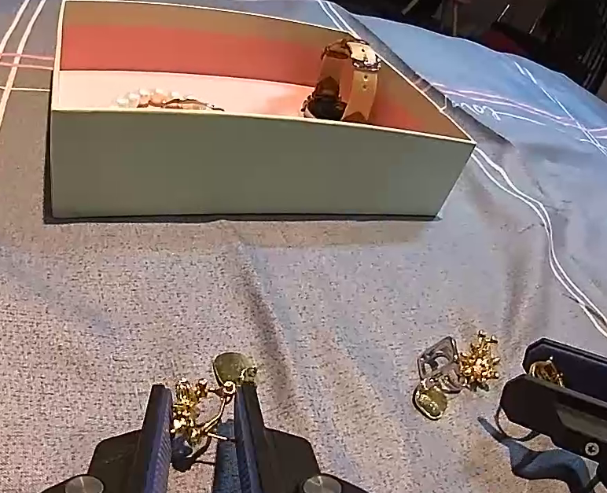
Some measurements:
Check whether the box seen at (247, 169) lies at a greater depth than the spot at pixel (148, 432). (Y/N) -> Y
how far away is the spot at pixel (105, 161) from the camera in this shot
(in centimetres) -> Around 16.2 cm.
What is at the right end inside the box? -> A wristwatch.
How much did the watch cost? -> The photo can't show what the watch cost.
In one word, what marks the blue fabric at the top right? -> Lines
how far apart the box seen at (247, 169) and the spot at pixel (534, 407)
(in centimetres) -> 13.9 cm or so.
